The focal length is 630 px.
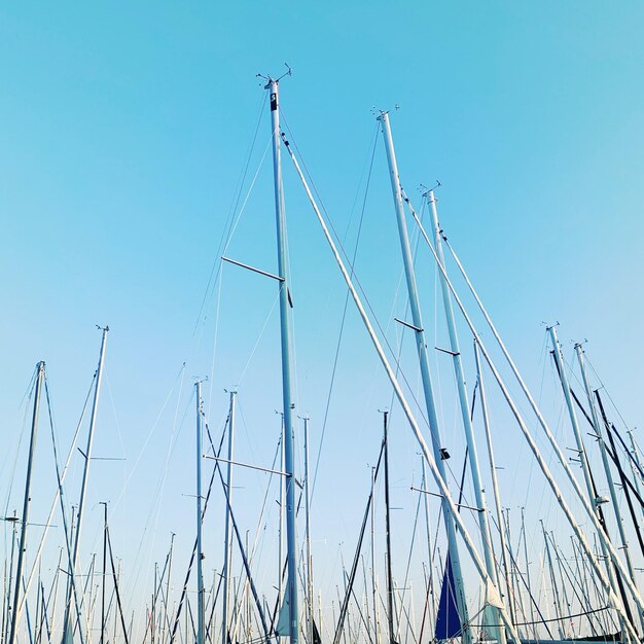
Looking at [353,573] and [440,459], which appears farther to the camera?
[353,573]

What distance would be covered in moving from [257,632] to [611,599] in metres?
35.4

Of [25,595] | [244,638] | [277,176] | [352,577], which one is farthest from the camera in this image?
[244,638]

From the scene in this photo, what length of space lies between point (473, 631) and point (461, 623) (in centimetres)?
274

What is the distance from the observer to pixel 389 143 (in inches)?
764

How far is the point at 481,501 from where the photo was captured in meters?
16.7

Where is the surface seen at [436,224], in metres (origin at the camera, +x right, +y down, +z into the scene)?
(4.10, -3.48, 22.39)

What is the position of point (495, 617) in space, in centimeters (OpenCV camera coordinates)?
(417, 712, 1507)

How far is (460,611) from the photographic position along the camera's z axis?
14.5m

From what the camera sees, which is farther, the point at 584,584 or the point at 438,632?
the point at 584,584

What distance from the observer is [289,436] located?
13.4m

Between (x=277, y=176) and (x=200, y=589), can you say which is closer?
(x=277, y=176)

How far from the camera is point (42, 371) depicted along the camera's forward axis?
86.4 feet

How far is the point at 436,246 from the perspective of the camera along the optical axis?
71.8ft

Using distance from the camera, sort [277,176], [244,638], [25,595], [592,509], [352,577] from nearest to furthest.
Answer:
[592,509] < [277,176] < [25,595] < [352,577] < [244,638]

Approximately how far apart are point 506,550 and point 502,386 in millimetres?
9580

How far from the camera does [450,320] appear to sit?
19.9 metres

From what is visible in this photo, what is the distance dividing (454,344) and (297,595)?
31.9 feet

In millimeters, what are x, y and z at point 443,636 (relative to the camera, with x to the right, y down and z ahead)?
(3178, 8194, 16328)

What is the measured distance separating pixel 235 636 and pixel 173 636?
14386 mm

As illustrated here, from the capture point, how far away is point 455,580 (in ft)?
48.5

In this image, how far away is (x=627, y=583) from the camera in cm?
1247

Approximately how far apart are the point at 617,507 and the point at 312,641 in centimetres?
1437
